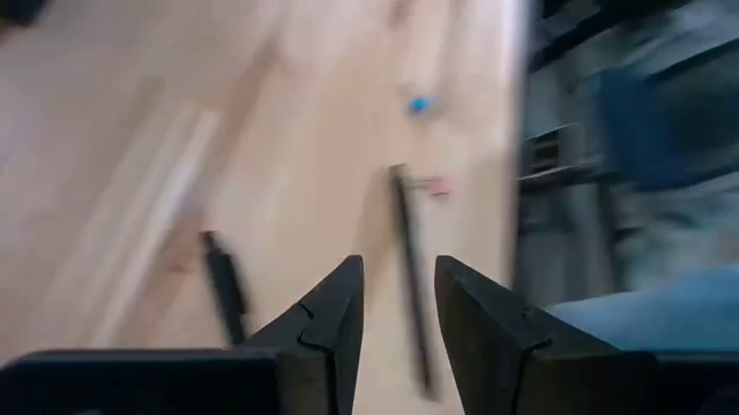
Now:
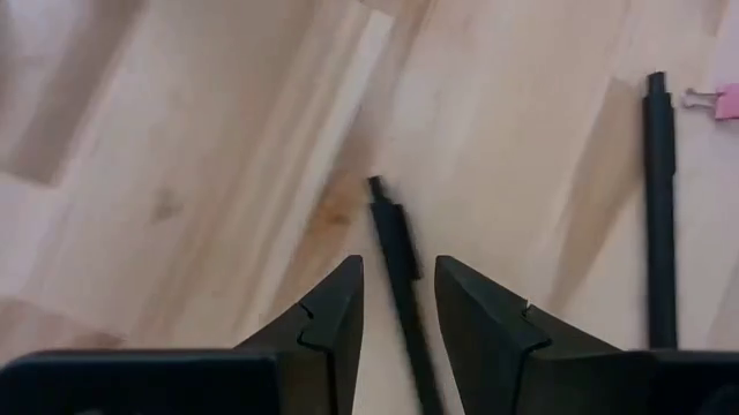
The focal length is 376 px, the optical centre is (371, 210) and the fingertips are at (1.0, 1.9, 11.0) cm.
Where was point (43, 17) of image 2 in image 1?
out of view
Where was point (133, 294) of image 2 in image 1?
out of view
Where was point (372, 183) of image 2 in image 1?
[206, 238]
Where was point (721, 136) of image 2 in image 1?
[435, 205]
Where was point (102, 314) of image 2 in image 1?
out of view
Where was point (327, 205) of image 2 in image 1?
[165, 257]
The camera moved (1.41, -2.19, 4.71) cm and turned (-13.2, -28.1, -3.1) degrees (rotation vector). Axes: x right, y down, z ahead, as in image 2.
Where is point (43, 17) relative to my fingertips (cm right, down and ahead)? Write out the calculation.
In image 1: out of view, so can't triangulate
Depth ≈ 13.2 cm
Right of the camera ≈ -11.7 cm
Down from the camera ≈ -6.9 cm
From the fingertips = (right, down, depth) − fingertips = (-11.7, -6.9, 13.2) − (1.0, 1.9, 11.0) = (-12.7, -8.8, 2.2) cm
Between the fingers? no
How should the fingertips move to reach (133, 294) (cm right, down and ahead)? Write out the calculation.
In image 1: out of view, so can't triangulate
Depth ≈ 13.2 cm
Right of the camera ≈ -8.5 cm
Down from the camera ≈ 3.0 cm
From the fingertips = (right, down, depth) − fingertips = (-8.5, 3.0, 13.2) − (1.0, 1.9, 11.0) = (-9.5, 1.1, 2.2) cm
Between the fingers? no
